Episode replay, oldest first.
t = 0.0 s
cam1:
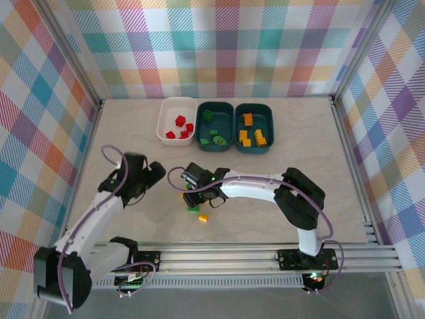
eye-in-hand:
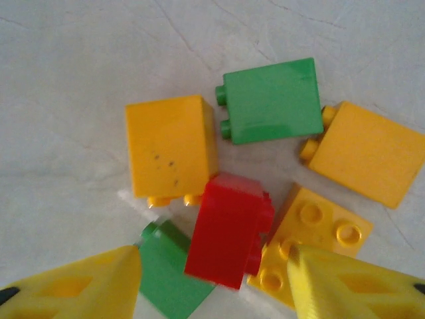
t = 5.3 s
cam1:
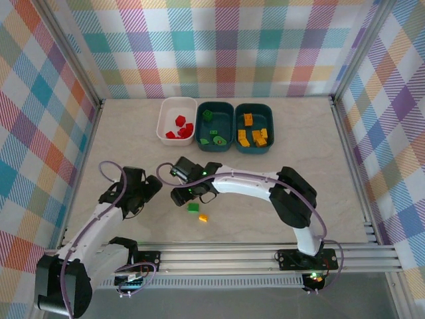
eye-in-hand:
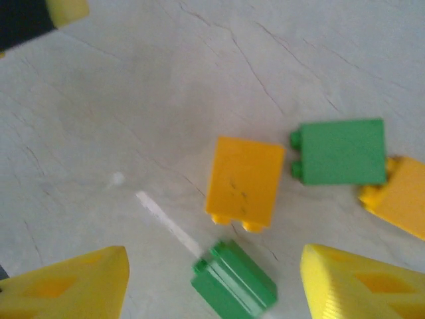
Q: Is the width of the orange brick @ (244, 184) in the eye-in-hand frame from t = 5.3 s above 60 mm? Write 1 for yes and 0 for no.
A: 0
